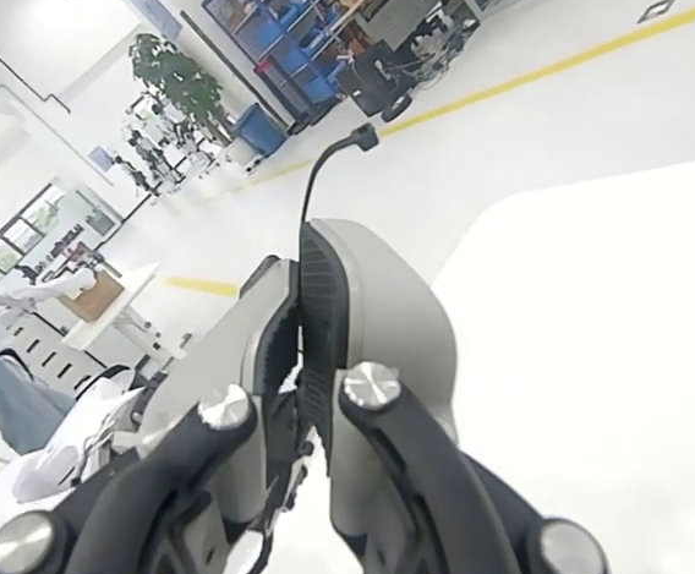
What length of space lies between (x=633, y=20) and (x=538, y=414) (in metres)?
2.538

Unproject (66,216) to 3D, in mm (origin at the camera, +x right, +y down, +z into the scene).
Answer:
(-3283, -831, 5982)

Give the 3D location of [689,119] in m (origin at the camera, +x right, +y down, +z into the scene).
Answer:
(1.010, -0.509, 1.709)

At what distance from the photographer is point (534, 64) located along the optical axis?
9.149ft

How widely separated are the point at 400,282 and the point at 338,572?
43.8 cm

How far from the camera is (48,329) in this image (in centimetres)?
326.7

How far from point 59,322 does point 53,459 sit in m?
3.348

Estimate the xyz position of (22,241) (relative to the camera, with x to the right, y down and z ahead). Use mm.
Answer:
(-3670, -514, 5750)

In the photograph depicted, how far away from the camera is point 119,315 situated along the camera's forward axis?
276.2cm

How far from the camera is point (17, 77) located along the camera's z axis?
19.137 ft

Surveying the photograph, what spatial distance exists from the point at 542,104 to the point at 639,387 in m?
2.306

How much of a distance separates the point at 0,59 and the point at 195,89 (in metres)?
2.579

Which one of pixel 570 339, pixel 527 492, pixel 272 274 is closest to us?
pixel 272 274

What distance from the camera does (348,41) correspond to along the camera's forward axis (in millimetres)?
4134

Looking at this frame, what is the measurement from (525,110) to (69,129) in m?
5.558

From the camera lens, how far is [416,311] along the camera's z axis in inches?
4.03

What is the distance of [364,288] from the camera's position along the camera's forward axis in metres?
0.103

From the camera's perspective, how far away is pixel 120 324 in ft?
9.264

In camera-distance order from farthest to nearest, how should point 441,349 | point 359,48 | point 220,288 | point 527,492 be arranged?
point 359,48 > point 220,288 > point 527,492 > point 441,349

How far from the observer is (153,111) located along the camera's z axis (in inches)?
226.69

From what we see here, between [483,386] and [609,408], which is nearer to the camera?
[609,408]

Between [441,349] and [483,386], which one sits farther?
[483,386]

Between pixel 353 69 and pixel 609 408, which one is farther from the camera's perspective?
pixel 353 69
